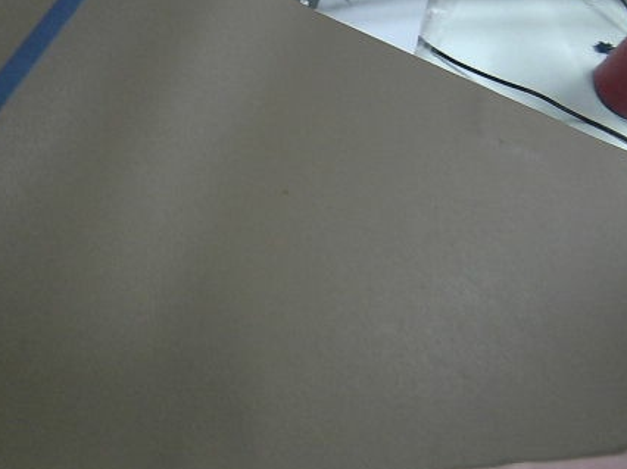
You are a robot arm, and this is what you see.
In the real scene, the spot at pixel x=175, y=221 and the spot at pixel x=431, y=234 are separated by 4in, point to point.
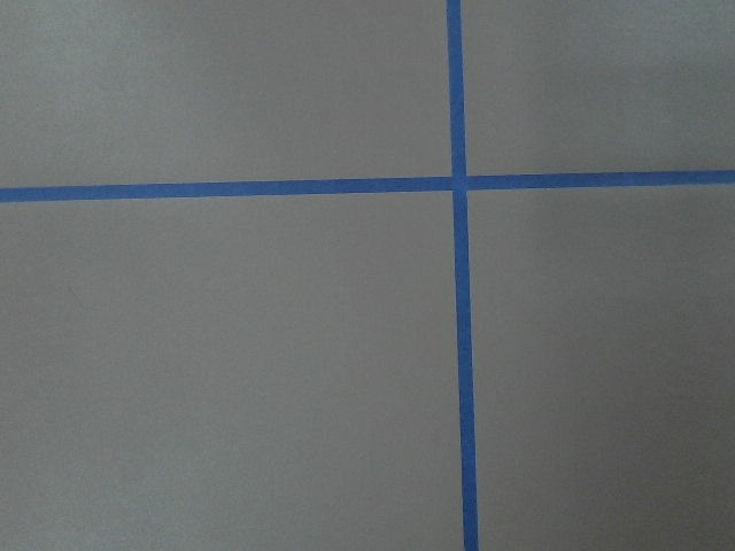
In the real scene, the spot at pixel x=557, y=467 and the spot at pixel x=9, y=483 are separated by 15in, point to point.
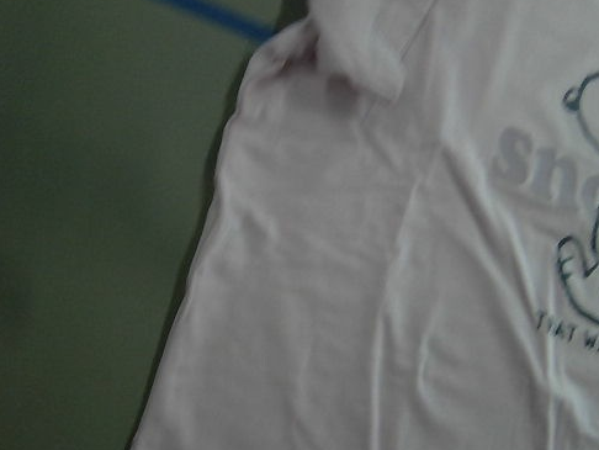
In the real scene, the spot at pixel x=228, y=344 and the spot at pixel x=36, y=195 are separated by 4in, point to point.
